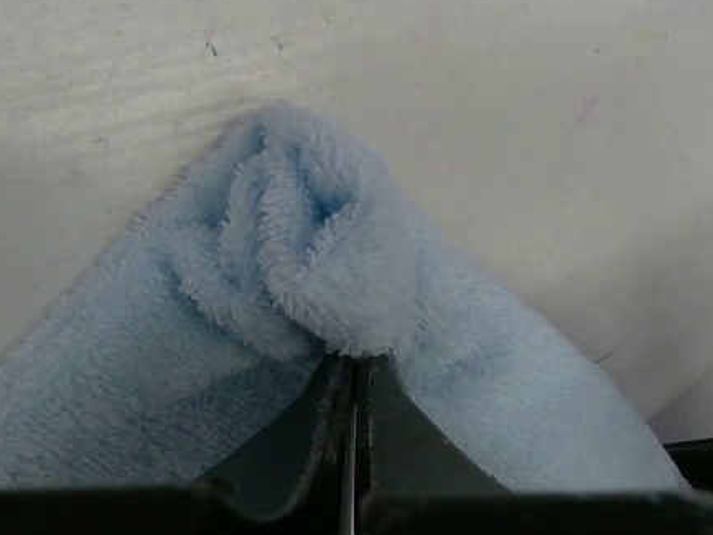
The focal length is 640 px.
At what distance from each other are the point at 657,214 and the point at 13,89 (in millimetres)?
198

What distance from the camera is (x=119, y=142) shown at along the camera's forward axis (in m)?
0.14

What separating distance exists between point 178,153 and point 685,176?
0.590 ft

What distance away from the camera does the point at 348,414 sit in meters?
0.11

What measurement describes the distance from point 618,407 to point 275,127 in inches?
4.52

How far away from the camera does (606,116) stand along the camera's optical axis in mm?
204

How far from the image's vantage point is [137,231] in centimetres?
14.1

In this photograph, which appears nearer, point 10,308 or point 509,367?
point 10,308

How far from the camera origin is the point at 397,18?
166 millimetres

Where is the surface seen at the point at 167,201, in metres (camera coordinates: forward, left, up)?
(0.142, 0.041, 0.014)

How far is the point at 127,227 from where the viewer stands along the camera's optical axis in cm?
14.1

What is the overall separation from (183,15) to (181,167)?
3.3 centimetres

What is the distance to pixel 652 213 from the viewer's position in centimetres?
21.9

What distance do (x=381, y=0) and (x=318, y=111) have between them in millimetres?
34

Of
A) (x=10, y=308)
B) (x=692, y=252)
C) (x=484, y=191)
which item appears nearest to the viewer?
(x=10, y=308)

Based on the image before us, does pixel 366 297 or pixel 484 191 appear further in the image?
pixel 484 191

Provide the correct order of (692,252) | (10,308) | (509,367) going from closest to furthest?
1. (10,308)
2. (509,367)
3. (692,252)

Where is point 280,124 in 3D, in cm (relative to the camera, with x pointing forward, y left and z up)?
(14.6, 1.7, 3.3)

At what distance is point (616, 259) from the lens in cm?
21.3

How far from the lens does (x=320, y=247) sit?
139 millimetres

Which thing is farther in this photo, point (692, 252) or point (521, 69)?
point (692, 252)

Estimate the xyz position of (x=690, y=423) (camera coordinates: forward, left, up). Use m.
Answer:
(0.241, -0.129, -0.061)

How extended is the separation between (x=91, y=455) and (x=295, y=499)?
0.287 ft
